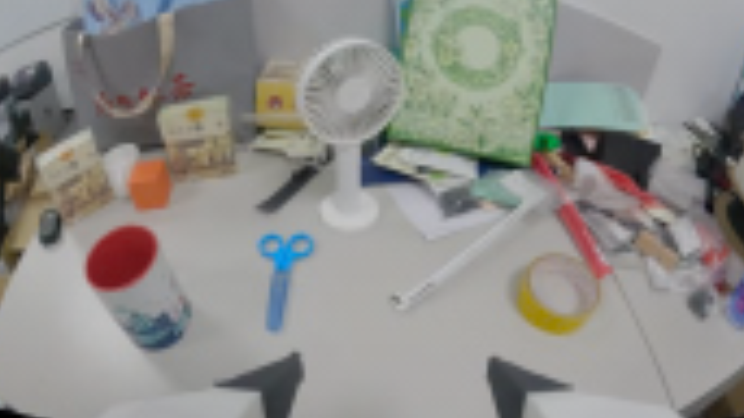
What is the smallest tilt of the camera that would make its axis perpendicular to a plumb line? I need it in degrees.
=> 41
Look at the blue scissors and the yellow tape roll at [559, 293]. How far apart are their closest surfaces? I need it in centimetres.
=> 21.7
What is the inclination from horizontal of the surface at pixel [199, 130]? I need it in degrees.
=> 90
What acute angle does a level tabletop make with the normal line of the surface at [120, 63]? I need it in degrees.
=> 9
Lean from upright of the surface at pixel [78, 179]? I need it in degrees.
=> 1
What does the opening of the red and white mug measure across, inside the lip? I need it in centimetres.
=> 7.7
